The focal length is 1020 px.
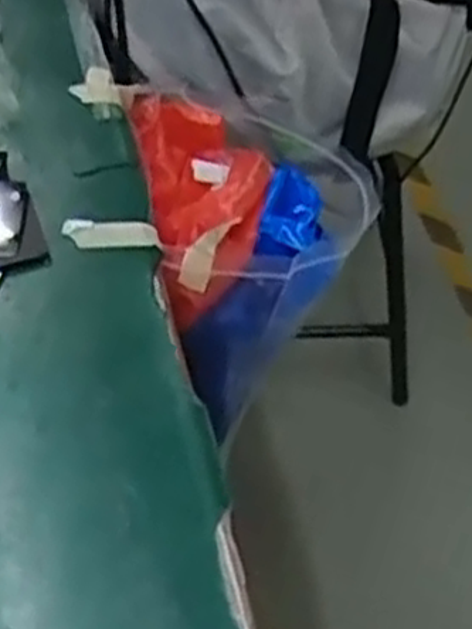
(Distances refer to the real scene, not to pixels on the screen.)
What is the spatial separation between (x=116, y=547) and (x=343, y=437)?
80.6cm

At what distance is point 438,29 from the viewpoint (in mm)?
876

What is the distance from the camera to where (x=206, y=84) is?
2.870ft

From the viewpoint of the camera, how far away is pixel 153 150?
0.68 metres

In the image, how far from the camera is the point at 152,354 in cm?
54.7

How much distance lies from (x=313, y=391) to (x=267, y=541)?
0.19 m

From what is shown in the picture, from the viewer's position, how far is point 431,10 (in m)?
0.85

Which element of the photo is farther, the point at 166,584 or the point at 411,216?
the point at 411,216

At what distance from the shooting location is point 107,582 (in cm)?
47.0

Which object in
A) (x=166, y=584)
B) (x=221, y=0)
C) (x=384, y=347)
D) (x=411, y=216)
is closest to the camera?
(x=166, y=584)

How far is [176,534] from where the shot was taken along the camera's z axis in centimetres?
48.8

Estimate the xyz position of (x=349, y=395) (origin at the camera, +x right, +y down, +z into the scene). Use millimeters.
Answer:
(138, 100, 1251)

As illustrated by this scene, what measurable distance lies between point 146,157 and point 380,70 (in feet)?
1.02

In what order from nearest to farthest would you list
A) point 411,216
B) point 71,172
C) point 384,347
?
point 71,172, point 384,347, point 411,216

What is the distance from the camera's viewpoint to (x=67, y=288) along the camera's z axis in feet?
1.90

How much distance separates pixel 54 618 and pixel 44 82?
0.36 meters

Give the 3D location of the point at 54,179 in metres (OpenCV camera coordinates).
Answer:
(-0.110, -0.082, 0.616)

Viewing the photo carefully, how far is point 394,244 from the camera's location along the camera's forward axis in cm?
110.3

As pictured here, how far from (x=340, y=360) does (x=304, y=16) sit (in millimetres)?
492

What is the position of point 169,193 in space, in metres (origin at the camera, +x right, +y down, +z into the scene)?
(-0.045, -0.080, 0.678)

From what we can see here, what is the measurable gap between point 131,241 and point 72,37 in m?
0.18

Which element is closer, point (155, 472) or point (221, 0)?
point (155, 472)

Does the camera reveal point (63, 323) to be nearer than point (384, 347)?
Yes
